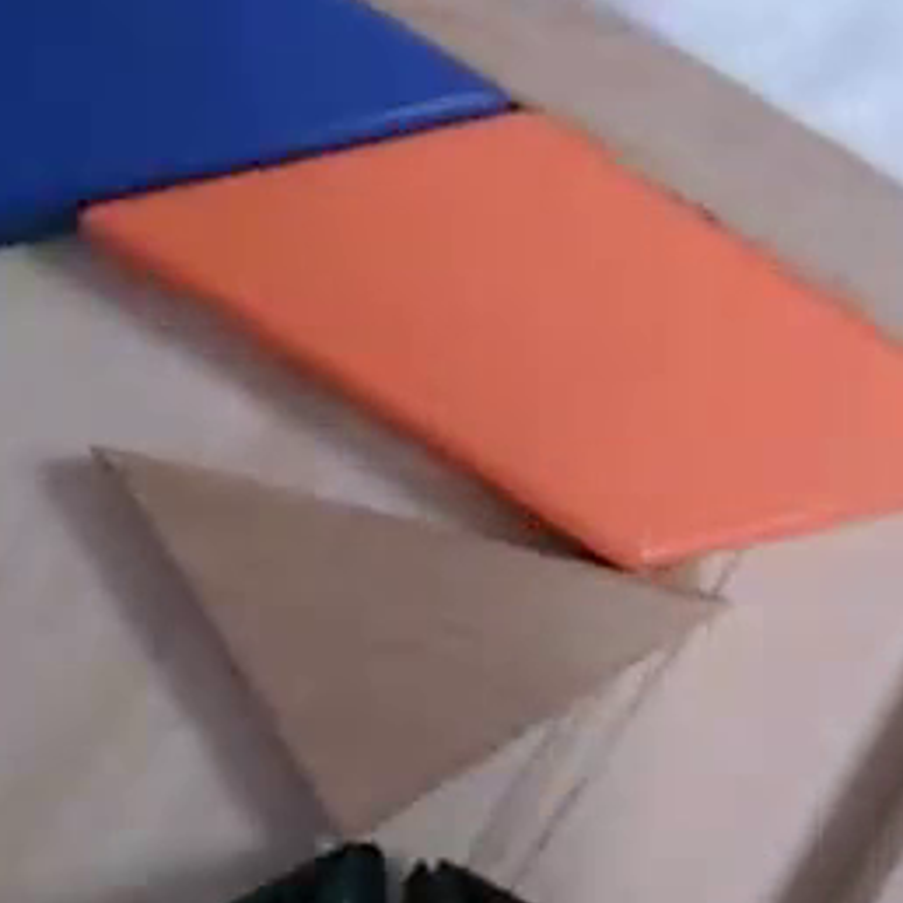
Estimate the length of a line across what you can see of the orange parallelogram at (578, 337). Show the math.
True size: about 2.5 cm
Edges: (487, 482), (670, 192)
Apparent size = sqrt((670 - 487)^2 + (482 - 192)^2) = 343 px
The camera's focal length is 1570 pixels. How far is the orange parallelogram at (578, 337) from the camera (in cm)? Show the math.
Distance = focal length * true size / apparent size = 1570 * 2.5 / 343 = 11.4 cm
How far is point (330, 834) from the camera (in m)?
0.120
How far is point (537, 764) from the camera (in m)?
0.120
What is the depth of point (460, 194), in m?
0.114
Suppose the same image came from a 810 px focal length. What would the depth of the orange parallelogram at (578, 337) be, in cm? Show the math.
Distance = focal length * true size / apparent size = 810 * 2.5 / 343 = 5.9 cm
